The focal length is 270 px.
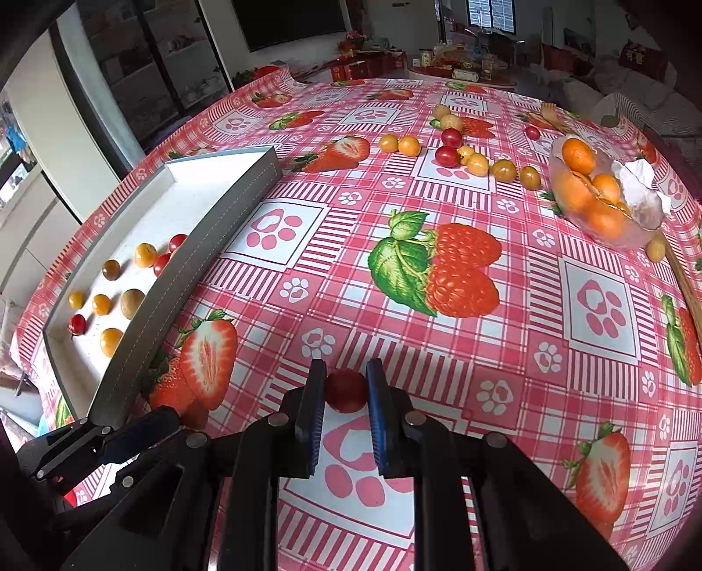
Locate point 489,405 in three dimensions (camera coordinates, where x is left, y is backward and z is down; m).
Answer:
(-0.070, -0.109, 0.050)

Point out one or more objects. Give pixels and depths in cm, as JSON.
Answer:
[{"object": "smooth red tomato", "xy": [345, 390], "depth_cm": 11.4}, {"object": "white tray", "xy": [184, 281], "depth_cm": 17.0}]

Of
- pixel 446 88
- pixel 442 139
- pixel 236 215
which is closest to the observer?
pixel 236 215

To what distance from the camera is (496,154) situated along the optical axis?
0.722ft

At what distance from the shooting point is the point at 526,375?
11.2 centimetres

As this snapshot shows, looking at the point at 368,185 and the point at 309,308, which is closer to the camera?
the point at 309,308

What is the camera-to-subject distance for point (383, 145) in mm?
234

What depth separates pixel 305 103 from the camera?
15.89 inches

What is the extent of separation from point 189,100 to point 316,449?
2.055m

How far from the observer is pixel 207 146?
354 mm

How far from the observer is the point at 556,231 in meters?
0.155

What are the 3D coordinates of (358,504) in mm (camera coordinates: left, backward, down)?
(-6, -96, 92)

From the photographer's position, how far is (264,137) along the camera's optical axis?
1.085ft

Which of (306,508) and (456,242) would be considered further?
(456,242)

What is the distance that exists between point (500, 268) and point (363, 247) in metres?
0.091

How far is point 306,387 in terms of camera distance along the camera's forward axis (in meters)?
0.097

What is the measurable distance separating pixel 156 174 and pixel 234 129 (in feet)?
0.583

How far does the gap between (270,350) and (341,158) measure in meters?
0.200
